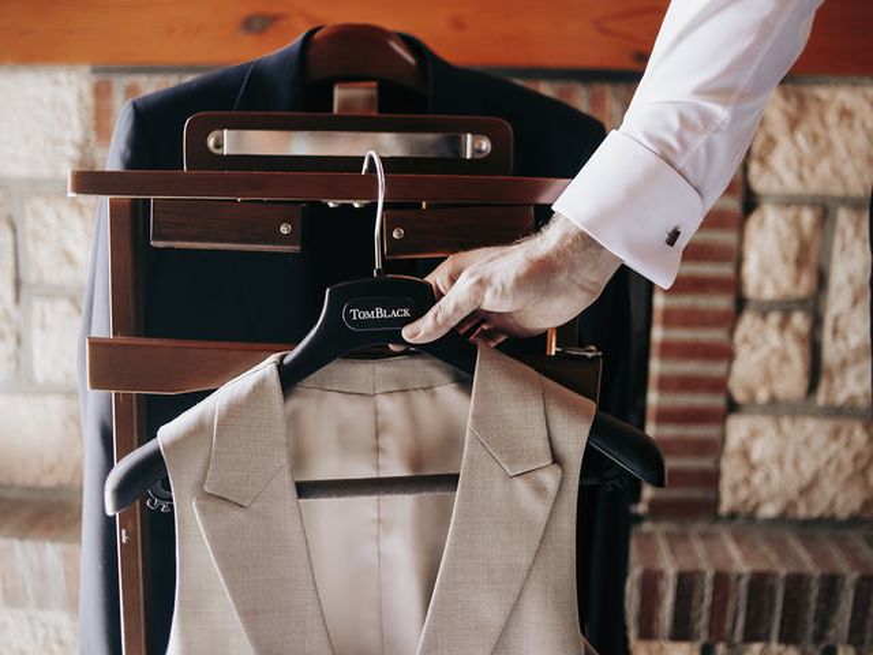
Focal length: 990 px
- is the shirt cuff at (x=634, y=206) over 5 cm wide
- yes
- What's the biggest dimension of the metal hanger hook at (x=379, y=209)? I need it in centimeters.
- 9.9 cm
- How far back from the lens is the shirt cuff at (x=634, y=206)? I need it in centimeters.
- 77.1 cm
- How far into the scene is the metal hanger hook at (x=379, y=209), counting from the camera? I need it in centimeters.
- 75.9 cm
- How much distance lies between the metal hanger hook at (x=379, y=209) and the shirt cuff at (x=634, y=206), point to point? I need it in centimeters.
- 19.8 cm
